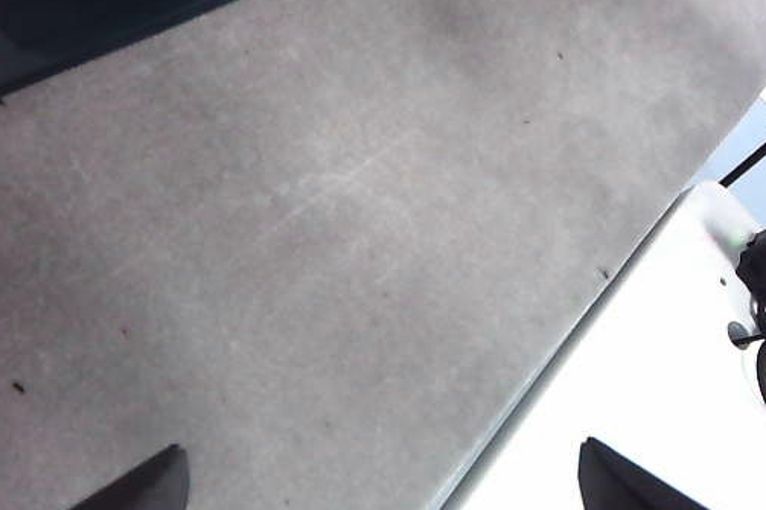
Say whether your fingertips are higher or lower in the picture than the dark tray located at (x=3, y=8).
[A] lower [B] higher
[A]
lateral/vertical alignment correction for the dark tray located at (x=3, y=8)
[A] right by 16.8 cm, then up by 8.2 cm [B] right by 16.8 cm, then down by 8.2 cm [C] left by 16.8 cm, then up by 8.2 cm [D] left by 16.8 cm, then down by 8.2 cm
[C]
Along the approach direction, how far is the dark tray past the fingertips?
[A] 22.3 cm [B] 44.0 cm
[A]
